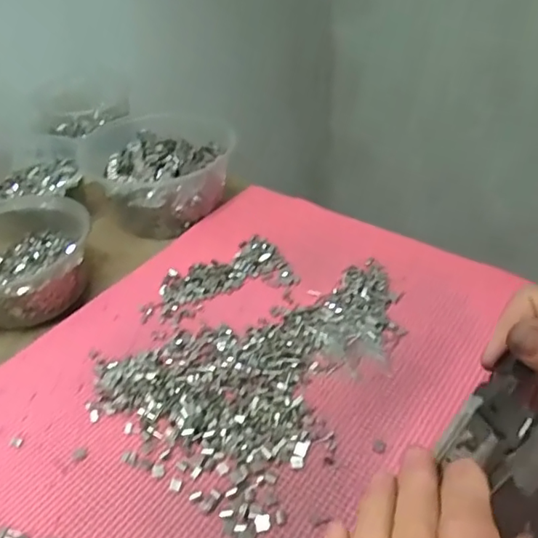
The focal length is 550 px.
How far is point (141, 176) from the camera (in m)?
0.49
